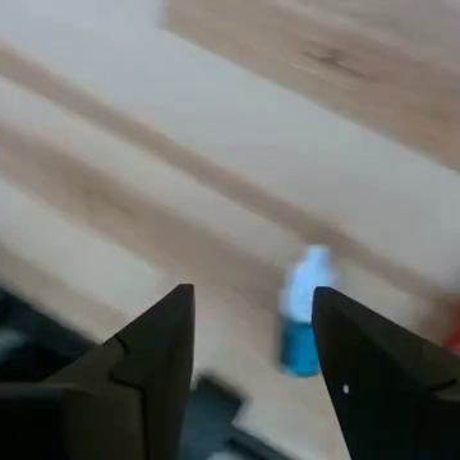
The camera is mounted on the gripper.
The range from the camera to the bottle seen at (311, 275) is one hundred fifty-three millimetres.
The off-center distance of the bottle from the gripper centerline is twenty-four millimetres right.
